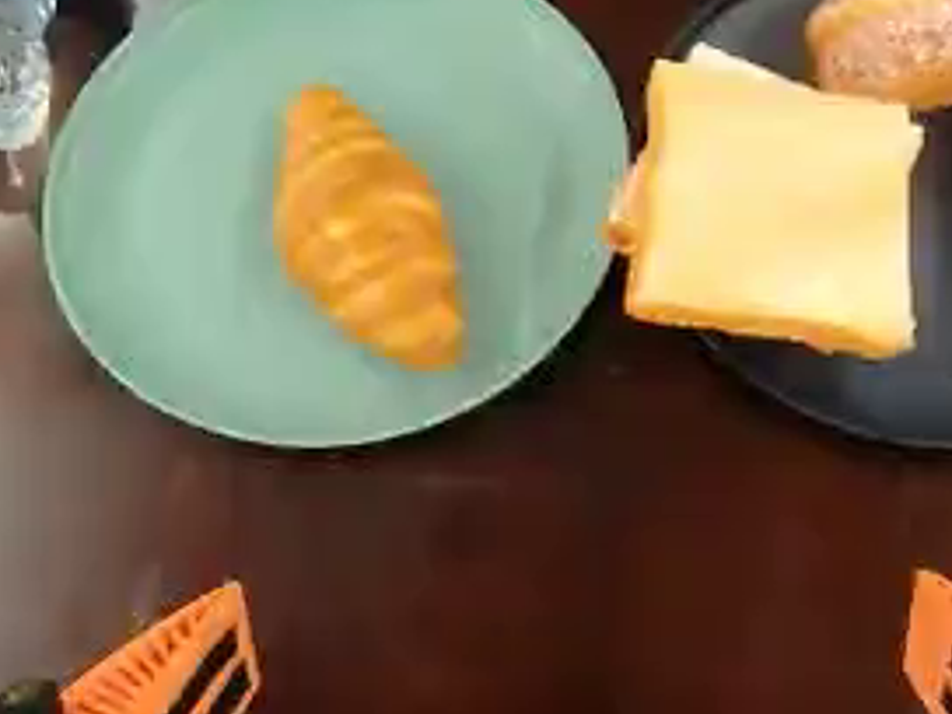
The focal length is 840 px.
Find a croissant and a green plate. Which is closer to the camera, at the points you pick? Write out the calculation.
Croissant: pixel (369, 229), depth: about 33.0 cm
Green plate: pixel (159, 271), depth: about 36.8 cm
Comparison: 33.0 < 36.8
Closer: croissant
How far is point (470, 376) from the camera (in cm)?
34.8
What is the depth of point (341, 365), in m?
0.353
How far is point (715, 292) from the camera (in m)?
0.319
